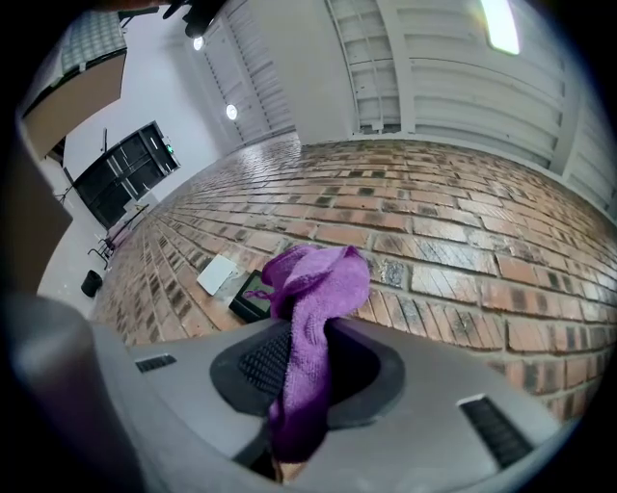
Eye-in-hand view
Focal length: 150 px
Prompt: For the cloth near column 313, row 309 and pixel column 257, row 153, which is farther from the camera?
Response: Pixel column 257, row 153.

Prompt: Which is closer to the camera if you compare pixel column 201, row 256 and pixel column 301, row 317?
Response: Pixel column 301, row 317.

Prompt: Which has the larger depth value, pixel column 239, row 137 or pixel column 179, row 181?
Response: Pixel column 239, row 137.

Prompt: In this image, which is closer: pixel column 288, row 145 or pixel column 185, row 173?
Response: Pixel column 288, row 145.

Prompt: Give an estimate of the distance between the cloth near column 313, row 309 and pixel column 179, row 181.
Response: 6.22 metres.

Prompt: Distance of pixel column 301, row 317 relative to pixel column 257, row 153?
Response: 1.97 metres.

